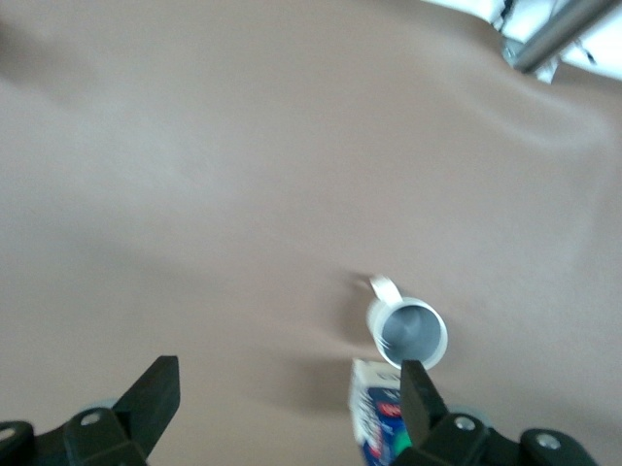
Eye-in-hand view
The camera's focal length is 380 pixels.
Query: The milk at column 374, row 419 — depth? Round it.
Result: 0.41 m.
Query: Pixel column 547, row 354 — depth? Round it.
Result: 0.54 m.
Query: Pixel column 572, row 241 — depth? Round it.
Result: 0.54 m.
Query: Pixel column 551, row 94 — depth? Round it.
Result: 0.54 m.
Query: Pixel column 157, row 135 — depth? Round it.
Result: 0.55 m.
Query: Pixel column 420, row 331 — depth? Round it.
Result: 0.53 m.
